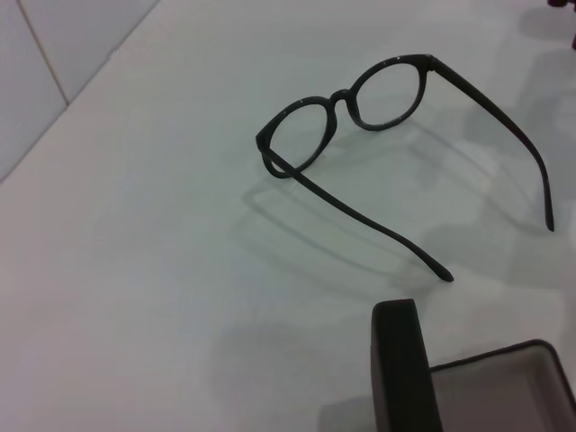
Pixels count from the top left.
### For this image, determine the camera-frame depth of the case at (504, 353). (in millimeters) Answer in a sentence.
The distance from the camera to the case at (504, 353) is 277 millimeters.

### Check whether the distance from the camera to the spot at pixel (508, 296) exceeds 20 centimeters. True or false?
true

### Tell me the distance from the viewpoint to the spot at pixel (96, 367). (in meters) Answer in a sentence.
The spot at pixel (96, 367) sits 0.31 meters from the camera.

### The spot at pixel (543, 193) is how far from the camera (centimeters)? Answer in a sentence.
The range from the camera to the spot at pixel (543, 193) is 35 centimeters.

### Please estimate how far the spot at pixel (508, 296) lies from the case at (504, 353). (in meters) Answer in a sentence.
Taking depth into account, the spot at pixel (508, 296) and the case at (504, 353) are 0.04 meters apart.

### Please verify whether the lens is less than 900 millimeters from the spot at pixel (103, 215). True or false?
true

